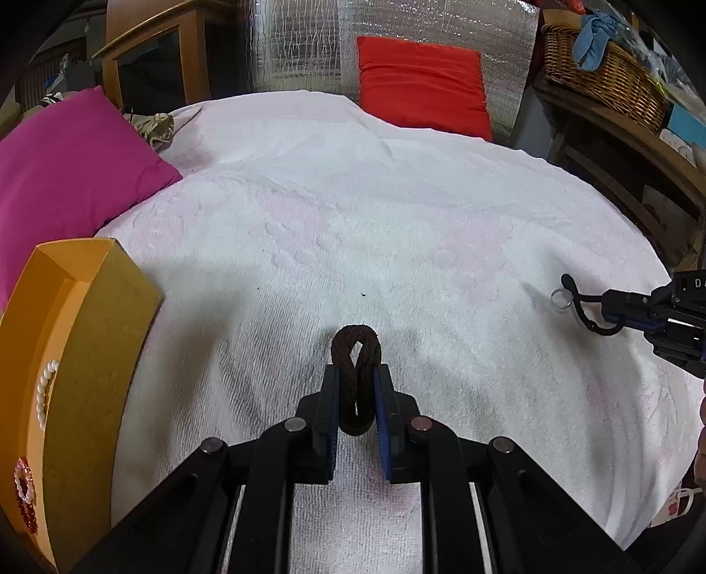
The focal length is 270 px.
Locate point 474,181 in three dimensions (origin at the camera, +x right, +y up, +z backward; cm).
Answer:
(16.6, 16.5, -31.6)

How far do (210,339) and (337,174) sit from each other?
0.248 meters

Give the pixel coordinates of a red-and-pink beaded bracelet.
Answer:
(24, 495)

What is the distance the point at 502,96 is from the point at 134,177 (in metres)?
1.113

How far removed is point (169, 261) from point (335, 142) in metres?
0.322

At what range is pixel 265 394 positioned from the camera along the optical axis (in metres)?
0.139

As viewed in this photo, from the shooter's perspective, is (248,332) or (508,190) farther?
(508,190)

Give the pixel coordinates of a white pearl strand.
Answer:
[41,398]

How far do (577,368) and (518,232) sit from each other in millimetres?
153

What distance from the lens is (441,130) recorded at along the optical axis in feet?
1.960

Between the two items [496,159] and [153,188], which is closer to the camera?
[153,188]

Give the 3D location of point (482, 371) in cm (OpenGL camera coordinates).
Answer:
(8.1, -4.3, -15.2)

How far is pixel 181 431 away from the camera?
11.9 cm

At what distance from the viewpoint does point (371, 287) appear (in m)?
0.196

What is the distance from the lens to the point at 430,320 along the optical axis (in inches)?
7.00

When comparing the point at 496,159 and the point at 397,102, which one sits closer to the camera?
the point at 496,159

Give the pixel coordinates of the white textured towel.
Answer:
(353, 221)

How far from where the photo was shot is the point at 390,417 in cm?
7.9

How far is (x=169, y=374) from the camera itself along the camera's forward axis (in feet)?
0.457

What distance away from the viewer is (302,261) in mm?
209
